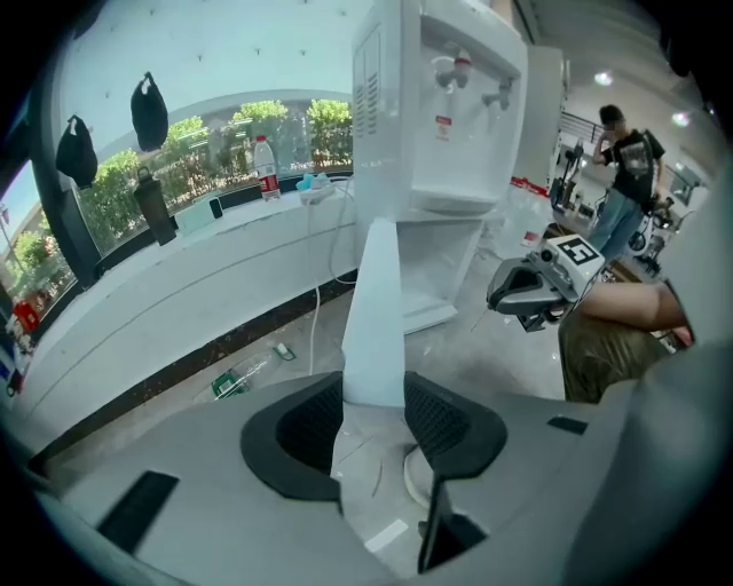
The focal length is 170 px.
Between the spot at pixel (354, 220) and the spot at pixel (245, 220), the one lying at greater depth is the spot at pixel (354, 220).
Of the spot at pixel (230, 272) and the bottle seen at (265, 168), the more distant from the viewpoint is the bottle seen at (265, 168).
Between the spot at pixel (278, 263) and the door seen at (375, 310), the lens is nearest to the door seen at (375, 310).
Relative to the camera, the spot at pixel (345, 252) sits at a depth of 622 millimeters.
